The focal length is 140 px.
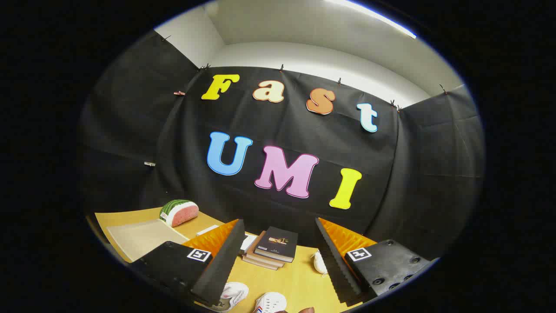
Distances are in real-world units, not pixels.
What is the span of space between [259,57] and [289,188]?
1400 mm

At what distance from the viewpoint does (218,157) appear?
3.031ft

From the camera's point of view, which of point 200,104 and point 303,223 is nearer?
point 303,223

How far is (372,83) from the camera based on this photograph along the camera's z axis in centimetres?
90.9

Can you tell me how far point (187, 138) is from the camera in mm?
922

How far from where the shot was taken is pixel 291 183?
878 millimetres

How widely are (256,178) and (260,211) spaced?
10.07 inches

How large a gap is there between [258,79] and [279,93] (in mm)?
256

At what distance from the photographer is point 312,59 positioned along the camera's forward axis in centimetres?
97.5

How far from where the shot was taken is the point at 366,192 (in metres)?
0.841

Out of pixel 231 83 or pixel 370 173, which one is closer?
pixel 370 173

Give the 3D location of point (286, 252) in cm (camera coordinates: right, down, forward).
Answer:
(1.5, 41.5, 46.0)

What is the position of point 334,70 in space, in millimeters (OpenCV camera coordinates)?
(460, -932, 946)

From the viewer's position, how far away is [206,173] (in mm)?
923

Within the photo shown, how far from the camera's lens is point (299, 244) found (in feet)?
2.670

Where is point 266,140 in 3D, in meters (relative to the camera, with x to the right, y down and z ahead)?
(-0.099, -0.160, 0.913)

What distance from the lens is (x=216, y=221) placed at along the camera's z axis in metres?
0.754

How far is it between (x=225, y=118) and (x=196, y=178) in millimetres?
555

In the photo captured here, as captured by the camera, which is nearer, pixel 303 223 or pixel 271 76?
pixel 303 223

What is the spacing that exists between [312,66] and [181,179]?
5.045 ft

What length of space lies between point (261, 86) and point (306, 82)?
348 mm
